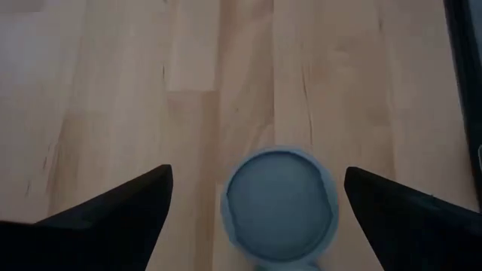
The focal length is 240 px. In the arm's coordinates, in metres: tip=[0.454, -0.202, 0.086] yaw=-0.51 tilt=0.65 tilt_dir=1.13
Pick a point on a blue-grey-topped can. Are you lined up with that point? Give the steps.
Blue-grey-topped can: at (279, 205)
Spot straight below the gripper: (263, 188)
Offset right in the picture ≈ 0.009 m
Offset up in the picture ≈ -0.010 m
Picture right, in the arm's axes = (cos(yaw), sin(yaw)) = (cos(-0.51), sin(-0.51)) = (0.873, -0.488)
Picture up, in the arm's axes = (-sin(yaw), cos(yaw)) = (0.488, 0.873)
Move = offset right × picture right + offset up × picture up = 0.009 × (0.873, -0.488) + (-0.010) × (0.488, 0.873) = (0.003, -0.013) m
New position = tip + move = (0.454, -0.202) + (0.003, -0.013) = (0.457, -0.215) m
Length of the move = √(0.003² + (-0.013)²) = 0.013 m
Lined up (within 0.02 m)? 0.013 < 0.02, so yes
